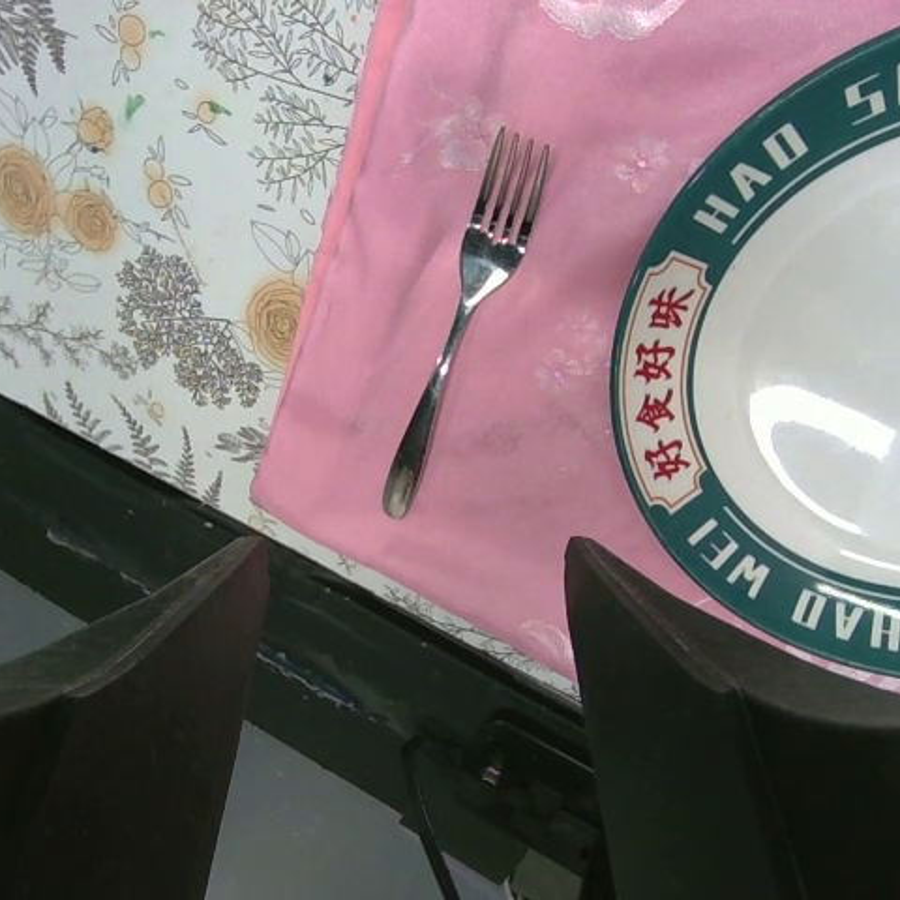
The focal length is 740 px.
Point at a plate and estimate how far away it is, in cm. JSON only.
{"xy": [818, 355], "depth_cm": 23.4}
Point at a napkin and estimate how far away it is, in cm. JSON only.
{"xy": [634, 89], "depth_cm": 22.6}
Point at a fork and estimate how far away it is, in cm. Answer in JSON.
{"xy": [492, 244], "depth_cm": 26.2}
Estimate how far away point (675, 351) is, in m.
0.243
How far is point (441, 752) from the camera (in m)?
0.377
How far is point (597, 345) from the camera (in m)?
0.261
